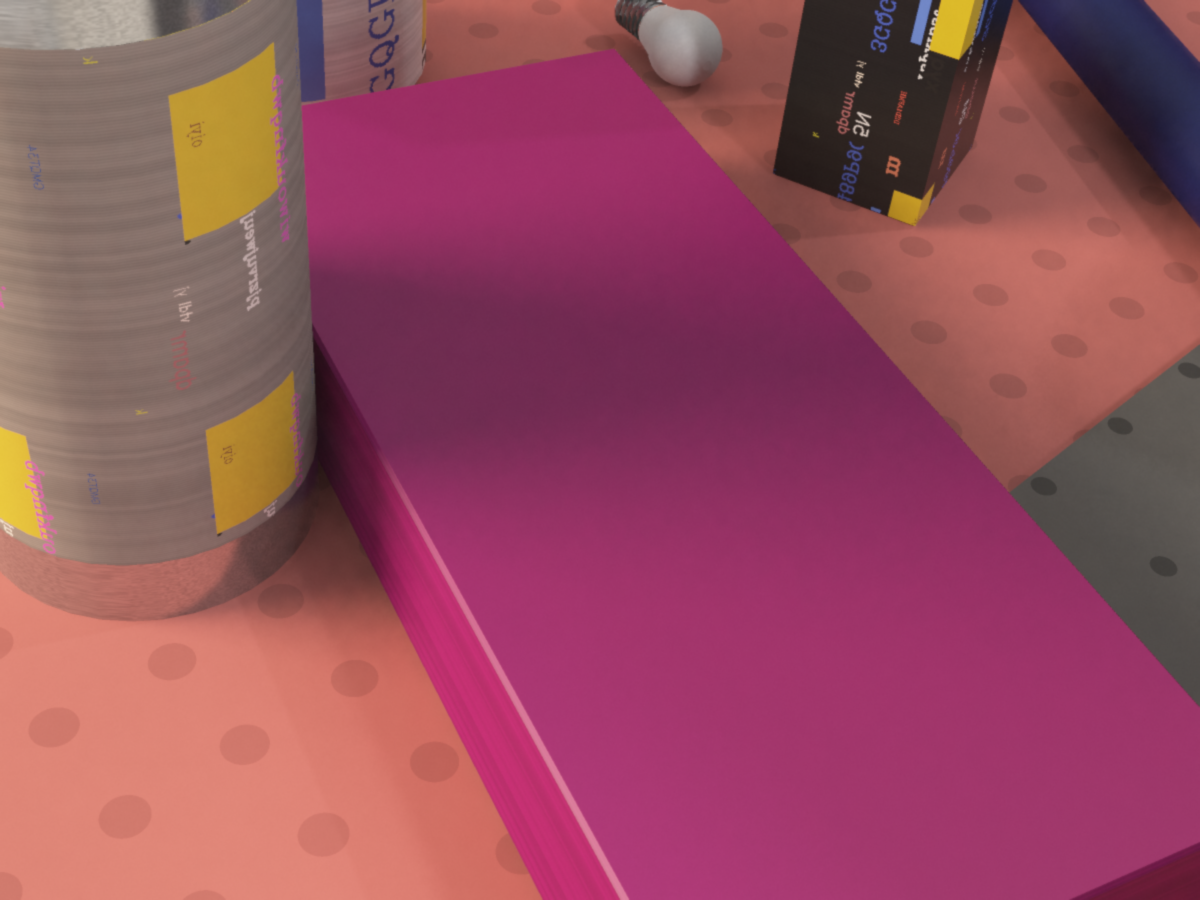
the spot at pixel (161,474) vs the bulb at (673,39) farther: The bulb at (673,39).
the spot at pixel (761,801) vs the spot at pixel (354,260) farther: The spot at pixel (354,260).
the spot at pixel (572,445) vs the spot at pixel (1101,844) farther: The spot at pixel (572,445).
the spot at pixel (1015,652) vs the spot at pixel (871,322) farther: The spot at pixel (871,322).
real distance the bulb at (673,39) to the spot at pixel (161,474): 21.0 cm.
